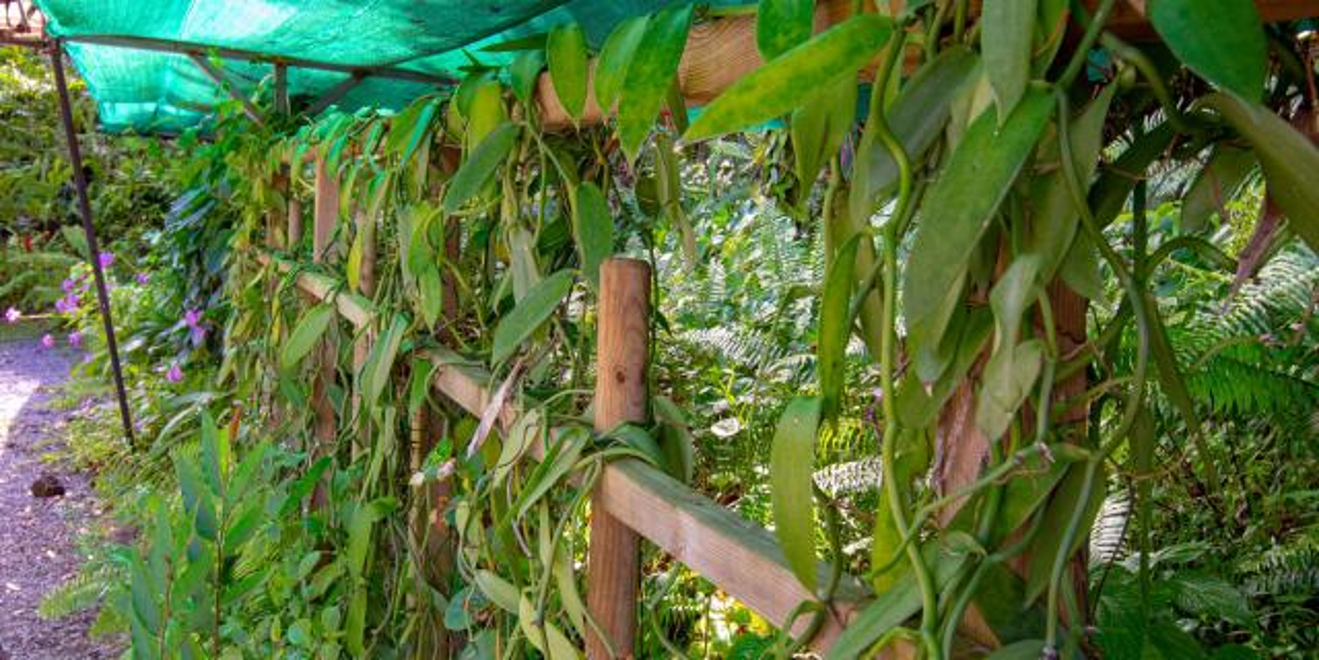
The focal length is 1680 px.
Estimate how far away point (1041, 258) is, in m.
2.628
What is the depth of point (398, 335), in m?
4.612
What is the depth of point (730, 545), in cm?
313.6
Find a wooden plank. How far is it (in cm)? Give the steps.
Pixel: (652, 504)
Edges: (277, 260), (846, 623)
Size in the image = √((846 - 277)² + (623 - 260)²) = 675 px
Actual size ≈ 130.7 cm
Distance = focal length × actual size / size in the image = 1680 × 130.7 / 675 = 325.3 cm
